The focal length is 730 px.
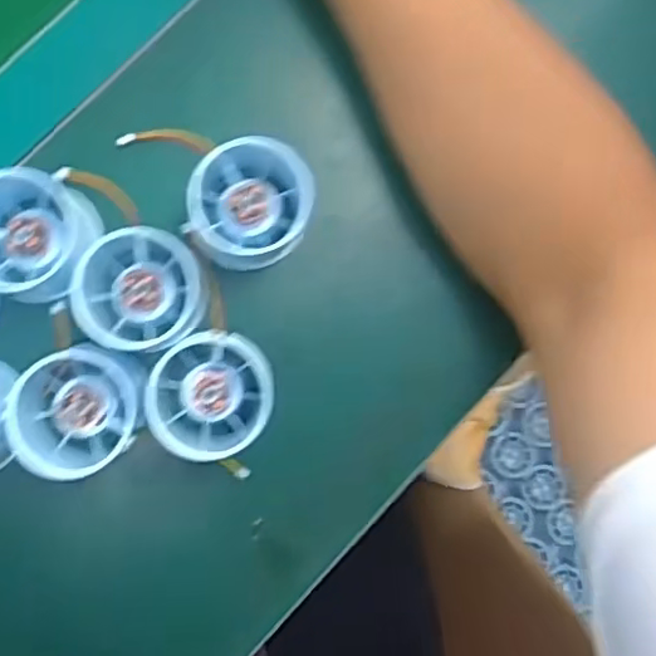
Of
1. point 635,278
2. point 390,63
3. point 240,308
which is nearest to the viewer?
point 635,278

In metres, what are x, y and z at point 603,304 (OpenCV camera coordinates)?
(0.110, -0.010, 0.298)

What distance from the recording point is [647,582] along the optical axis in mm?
251

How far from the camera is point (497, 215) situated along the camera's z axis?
0.32 metres

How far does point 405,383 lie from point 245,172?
0.14 m

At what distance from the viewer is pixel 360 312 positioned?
390mm

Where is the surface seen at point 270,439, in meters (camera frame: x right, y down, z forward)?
(-0.030, 0.057, 0.387)

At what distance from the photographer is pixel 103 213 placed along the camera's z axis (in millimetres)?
353

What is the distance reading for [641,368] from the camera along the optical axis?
28.7 cm

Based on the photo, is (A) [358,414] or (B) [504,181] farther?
(A) [358,414]

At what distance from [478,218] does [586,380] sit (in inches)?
3.28

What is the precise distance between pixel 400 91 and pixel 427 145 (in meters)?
0.03

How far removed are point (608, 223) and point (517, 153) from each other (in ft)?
0.15

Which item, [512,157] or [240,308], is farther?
[240,308]

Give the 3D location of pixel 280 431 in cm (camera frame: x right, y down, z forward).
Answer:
(-2.5, 5.4, 38.9)

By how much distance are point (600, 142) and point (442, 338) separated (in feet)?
0.43

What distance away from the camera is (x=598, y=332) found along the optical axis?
29.9cm

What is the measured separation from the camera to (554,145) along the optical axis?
0.975 ft

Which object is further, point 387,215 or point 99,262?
point 387,215

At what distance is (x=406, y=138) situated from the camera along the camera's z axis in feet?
1.11

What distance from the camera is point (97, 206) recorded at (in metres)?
0.35

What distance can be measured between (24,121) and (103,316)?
0.14m

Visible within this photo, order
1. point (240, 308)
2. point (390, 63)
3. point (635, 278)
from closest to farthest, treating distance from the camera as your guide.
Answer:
point (635, 278) → point (390, 63) → point (240, 308)
